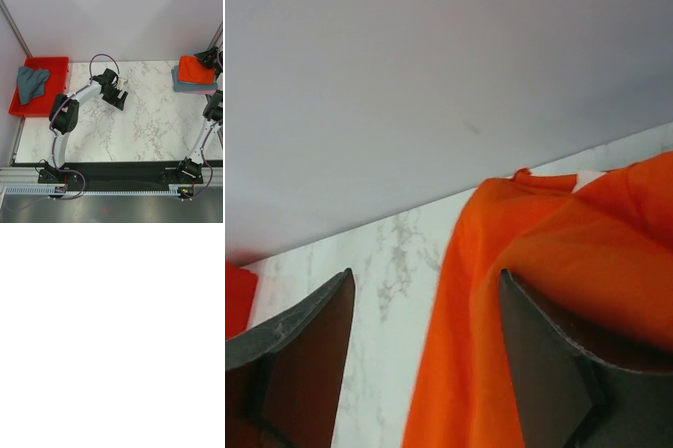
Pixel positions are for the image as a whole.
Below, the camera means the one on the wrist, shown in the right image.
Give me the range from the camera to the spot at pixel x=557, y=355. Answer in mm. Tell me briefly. Approximately 84 mm.
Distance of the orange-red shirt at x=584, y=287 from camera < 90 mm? No
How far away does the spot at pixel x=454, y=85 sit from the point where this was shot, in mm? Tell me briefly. Approximately 265 mm.
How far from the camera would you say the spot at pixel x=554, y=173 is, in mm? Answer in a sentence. The depth is 342 mm.
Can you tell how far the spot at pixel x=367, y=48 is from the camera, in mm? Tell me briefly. Depth: 238 mm.
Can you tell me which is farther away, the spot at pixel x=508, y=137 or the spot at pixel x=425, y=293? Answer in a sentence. I'd go with the spot at pixel x=425, y=293.
